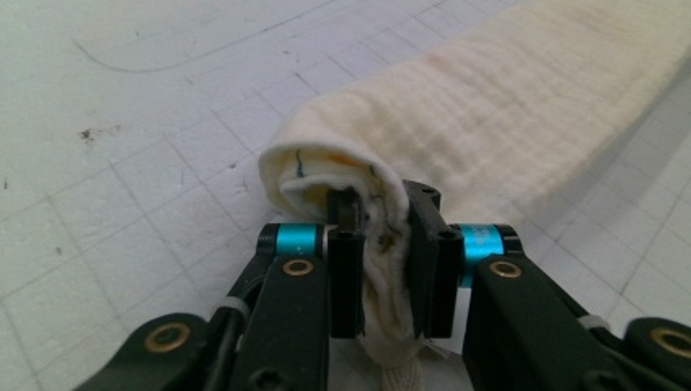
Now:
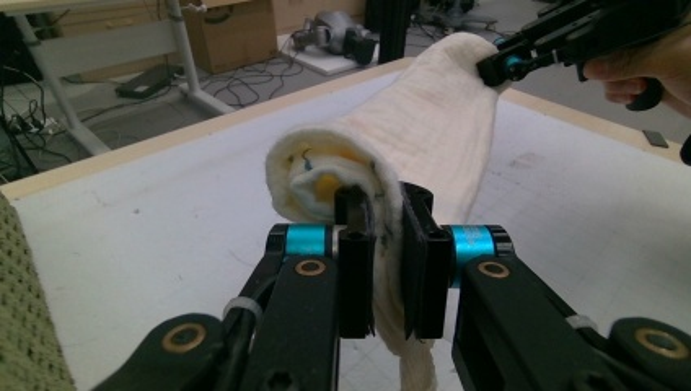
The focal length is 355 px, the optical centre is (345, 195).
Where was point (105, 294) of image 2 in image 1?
out of view
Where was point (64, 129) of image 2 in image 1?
out of view
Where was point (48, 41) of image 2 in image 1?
out of view
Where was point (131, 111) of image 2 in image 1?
out of view
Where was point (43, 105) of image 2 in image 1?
out of view
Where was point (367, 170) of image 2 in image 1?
moved
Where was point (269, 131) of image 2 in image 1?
out of view
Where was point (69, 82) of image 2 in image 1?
out of view
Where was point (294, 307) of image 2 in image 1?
on the gripper
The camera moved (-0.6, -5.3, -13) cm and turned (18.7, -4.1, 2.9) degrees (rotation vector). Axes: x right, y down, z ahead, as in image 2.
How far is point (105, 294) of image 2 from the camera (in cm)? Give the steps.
In image 1: out of view, so can't triangulate
Estimated depth ≈ 26.3 cm
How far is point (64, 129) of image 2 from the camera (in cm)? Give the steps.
In image 1: out of view, so can't triangulate
Estimated depth ≈ 163.7 cm
